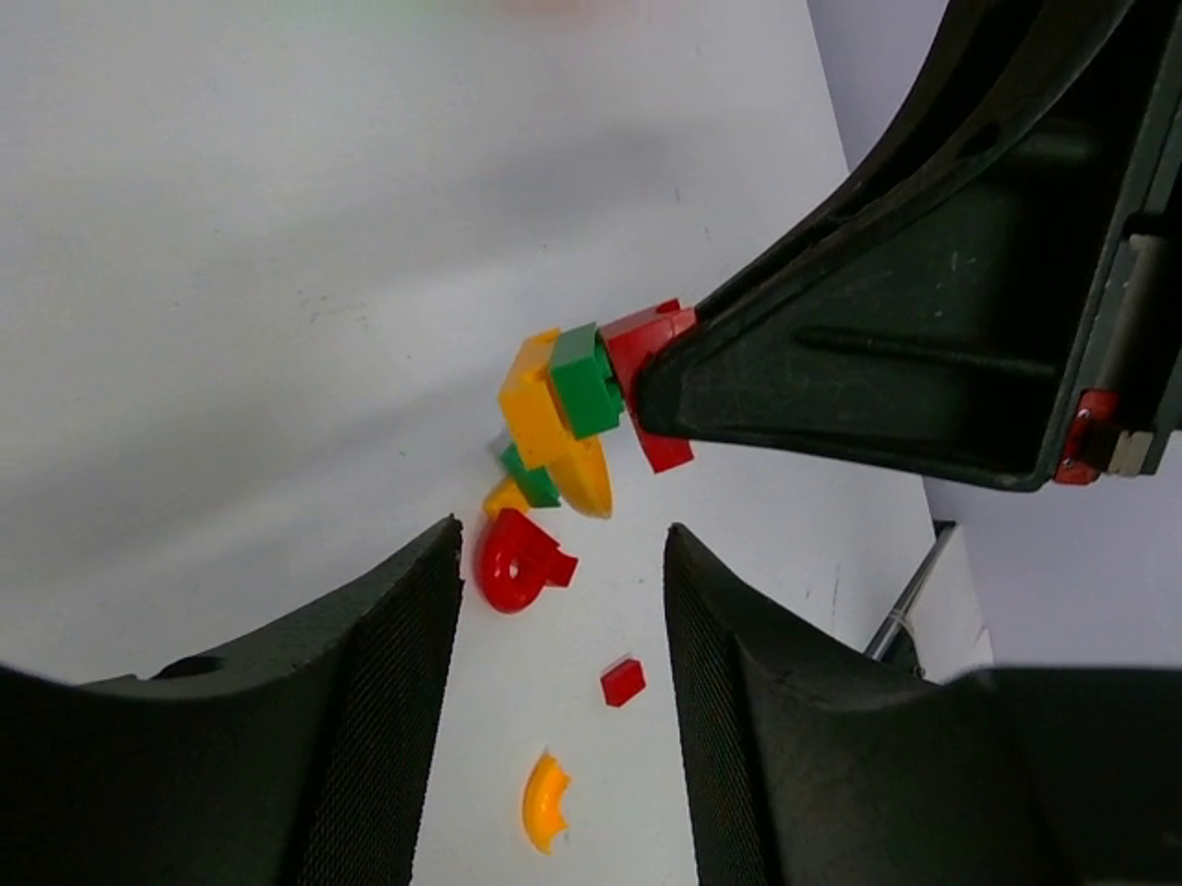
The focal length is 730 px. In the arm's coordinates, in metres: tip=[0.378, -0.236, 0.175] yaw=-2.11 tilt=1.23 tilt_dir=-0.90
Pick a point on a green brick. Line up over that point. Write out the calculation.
Green brick: pixel (580, 377)
Spot straight below the gripper: (256, 554)
Offset right in the picture ≈ -0.007 m (measured parallel to the ground, though from here the point appears right of the landing spot)
Offset up in the picture ≈ 0.030 m
Picture right, in the arm's axes = (cos(yaw), sin(yaw)) = (cos(-2.11), sin(-2.11)) = (-0.513, -0.858)
Picture up, in the arm's axes = (-sin(yaw), cos(yaw)) = (0.858, -0.513)
Move = offset right × picture right + offset up × picture up = -0.007 × (-0.513, -0.858) + 0.030 × (0.858, -0.513) = (0.029, -0.009) m
Goal = tip + move = (0.378, -0.236) + (0.029, -0.009) = (0.407, -0.245) m
Length of the move = √(0.029² + (-0.009)²) = 0.030 m
Lined up before moving (within 0.02 m)? 0.030 ≥ 0.02, so no
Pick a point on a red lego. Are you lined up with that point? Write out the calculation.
Red lego: pixel (519, 562)
Spot straight below the gripper: (256, 554)
Offset right in the picture ≈ 0.118 m
Offset up in the picture ≈ 0.002 m
Picture right, in the arm's axes = (cos(yaw), sin(yaw)) = (cos(-2.11), sin(-2.11)) = (-0.513, -0.858)
Picture up, in the arm's axes = (-sin(yaw), cos(yaw)) = (0.858, -0.513)
Move = offset right × picture right + offset up × picture up = 0.118 × (-0.513, -0.858) + 0.002 × (0.858, -0.513) = (-0.059, -0.102) m
Goal = tip + move = (0.378, -0.236) + (-0.059, -0.102) = (0.319, -0.338) m
Length of the move = √((-0.059)² + (-0.102)²) = 0.118 m
Lined up (within 0.02 m)? 0.118 ≥ 0.02, so no
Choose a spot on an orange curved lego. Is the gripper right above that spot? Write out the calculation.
Orange curved lego: pixel (543, 820)
Spot straight below the gripper: (256, 554)
Offset right in the picture ≈ 0.144 m
Offset up in the picture ≈ -0.119 m
Picture right, in the arm's axes = (cos(yaw), sin(yaw)) = (cos(-2.11), sin(-2.11)) = (-0.513, -0.858)
Picture up, in the arm's axes = (-sin(yaw), cos(yaw)) = (0.858, -0.513)
Move = offset right × picture right + offset up × picture up = 0.144 × (-0.513, -0.858) + (-0.119) × (0.858, -0.513) = (-0.176, -0.063) m
Goal = tip + move = (0.378, -0.236) + (-0.176, -0.063) = (0.202, -0.299) m
Length of the move = √((-0.176)² + (-0.063)²) = 0.187 m
Lined up (within 0.02 m)? 0.187 ≥ 0.02, so no
